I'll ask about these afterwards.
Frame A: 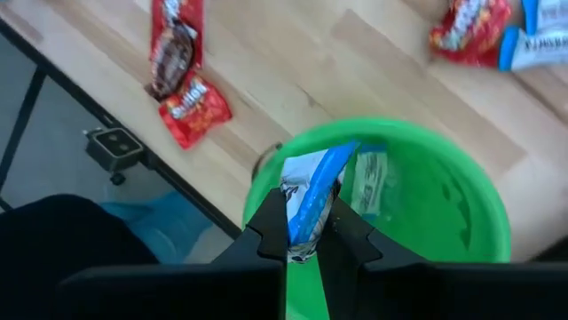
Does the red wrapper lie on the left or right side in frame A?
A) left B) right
A) left

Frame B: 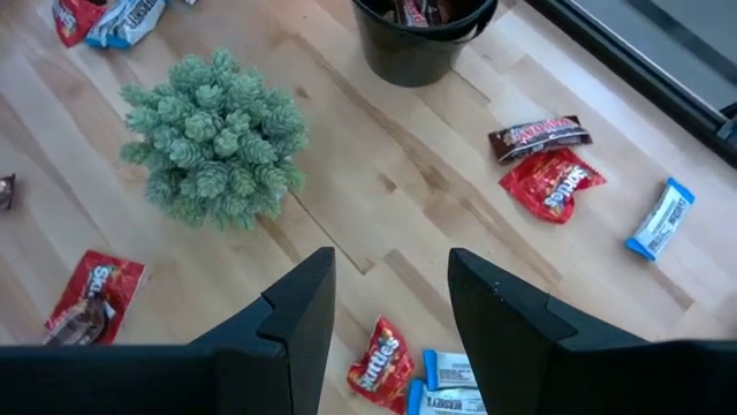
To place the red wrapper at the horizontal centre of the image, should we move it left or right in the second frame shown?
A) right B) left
B) left

